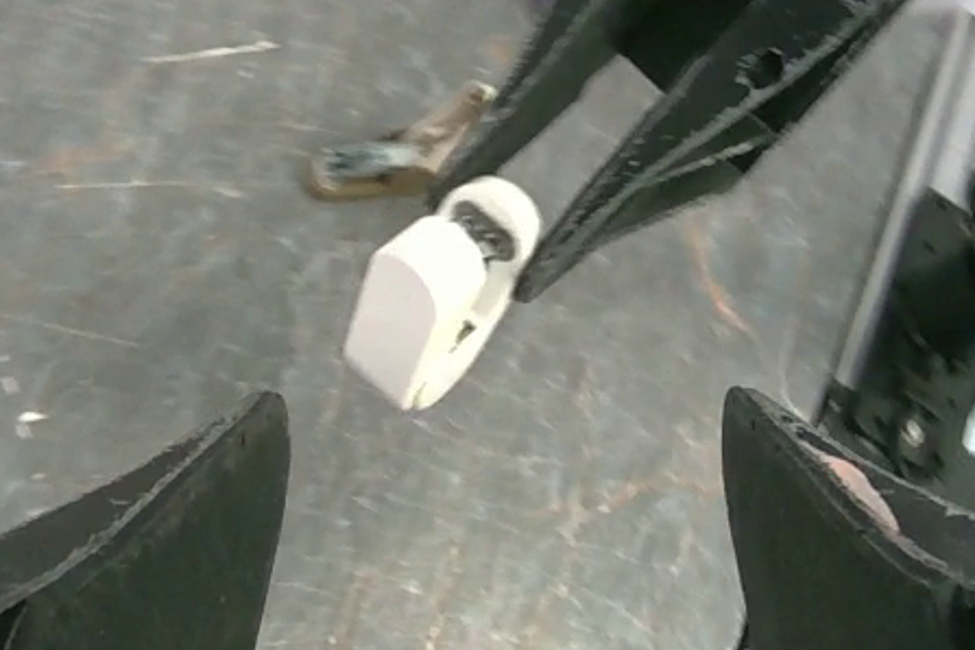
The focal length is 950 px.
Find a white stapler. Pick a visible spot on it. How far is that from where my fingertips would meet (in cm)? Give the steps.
Where the fingertips would meet: at (499, 406), depth ≈ 14.9 cm
White stapler: at (448, 265), depth ≈ 20.9 cm
Forward = object depth − fingertip depth = 20.9 − 14.9 = 6.0 cm
Right of the fingertips ≈ -1.2 cm
Down from the fingertips ≈ -2.4 cm
Total distance = √(forward² + right² + down²) = √(6.0² + (-1.2)² + (-2.4)²) = 6.6 cm
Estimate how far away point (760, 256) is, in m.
0.567
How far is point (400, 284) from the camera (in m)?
0.212
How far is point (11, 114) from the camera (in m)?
0.462
